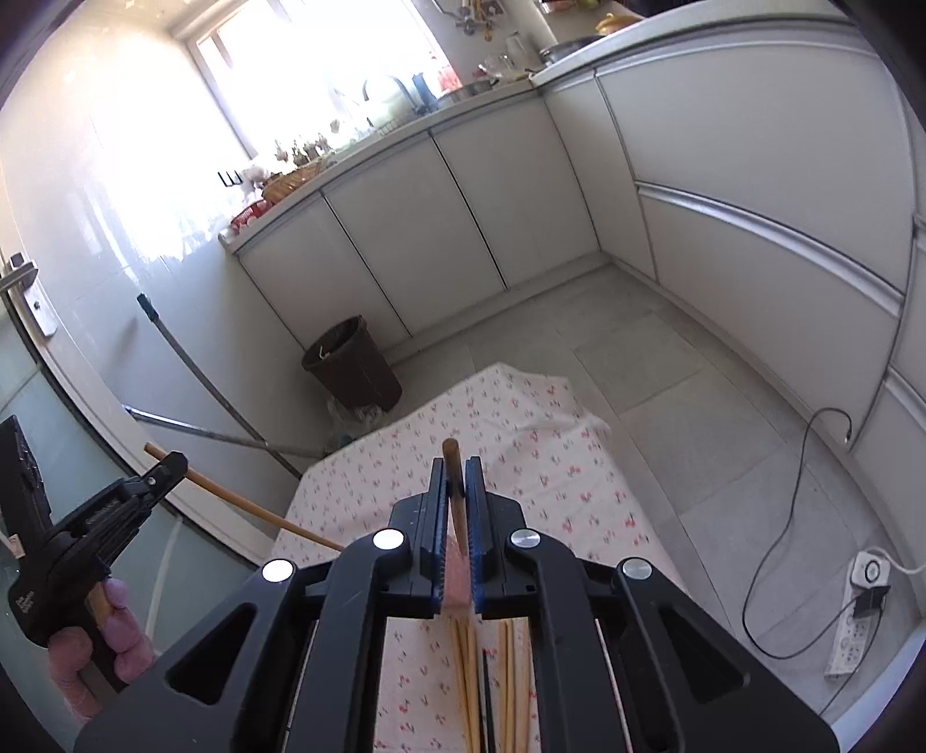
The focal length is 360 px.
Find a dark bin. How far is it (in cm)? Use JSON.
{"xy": [345, 359], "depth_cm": 103.8}
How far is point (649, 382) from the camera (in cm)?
78.7
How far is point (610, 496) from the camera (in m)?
0.38
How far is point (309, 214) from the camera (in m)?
1.02
